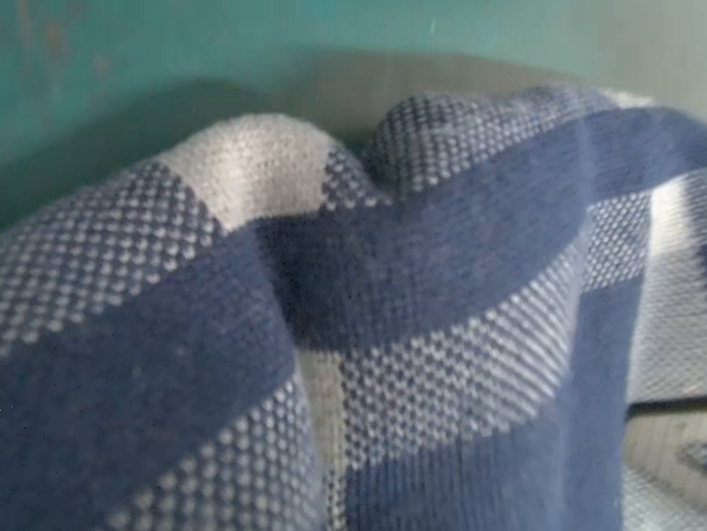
In the real scene, the spot at (x=336, y=44) and the spot at (x=703, y=190) are separated by 5.0 inches, point to point.
Relative to the camera, the spot at (x=602, y=53) sits at a depth of 7.5 inches.
Along the camera's viewing axis, the spot at (x=45, y=109) is 2.7 inches out.
Measured in 3D, the distance from the spot at (x=663, y=170) to the spot at (x=602, y=53) is 2.2 inches.
